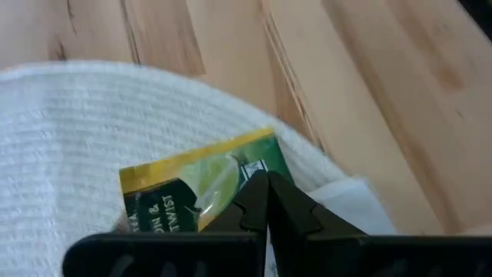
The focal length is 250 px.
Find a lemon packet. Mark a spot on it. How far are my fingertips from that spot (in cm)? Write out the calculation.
Where the fingertips would meet: pixel (271, 184), depth ≈ 11.0 cm
Lemon packet: pixel (180, 188), depth ≈ 10.6 cm
Ahead = object depth − fingertip depth = 10.6 − 11.0 = -0.4 cm
Right of the fingertips ≈ -3.9 cm
Down from the fingertips ≈ 0.2 cm
Distance = √(ahead² + right² + down²) = √((-0.4)² + (-3.9)² + 0.2²) = 3.9 cm
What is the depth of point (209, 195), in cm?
10.6
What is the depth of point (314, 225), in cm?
6.2
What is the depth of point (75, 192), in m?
0.11
